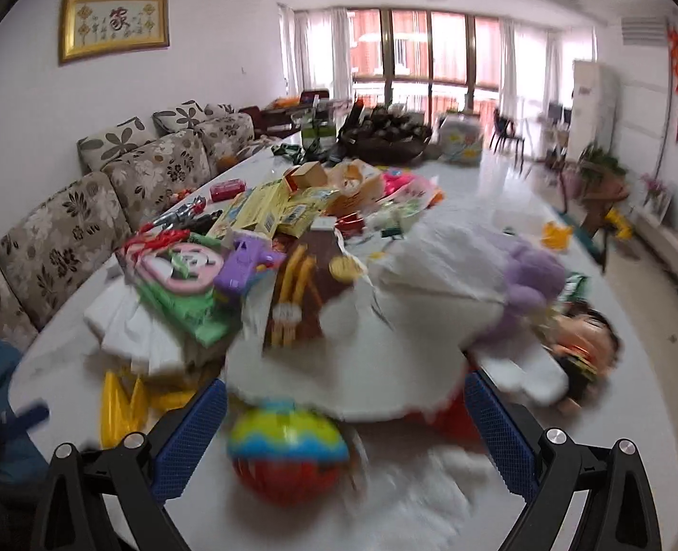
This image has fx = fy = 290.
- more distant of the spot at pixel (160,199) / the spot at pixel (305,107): The spot at pixel (305,107).
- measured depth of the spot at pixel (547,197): 2.5 m.
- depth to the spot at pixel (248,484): 0.1 m.
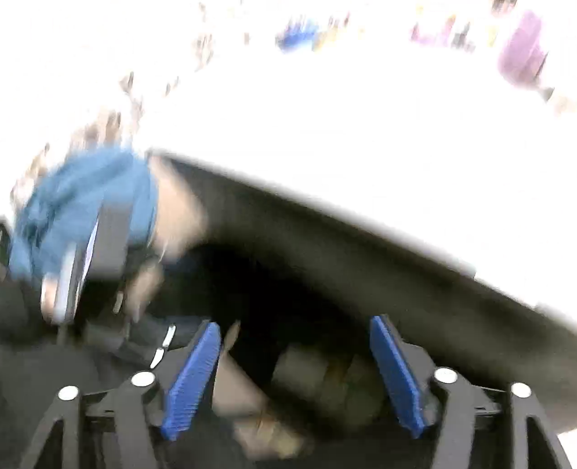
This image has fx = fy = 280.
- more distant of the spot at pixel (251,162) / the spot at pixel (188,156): The spot at pixel (188,156).
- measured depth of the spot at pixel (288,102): 0.3 m.
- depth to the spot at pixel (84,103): 1.0 m.
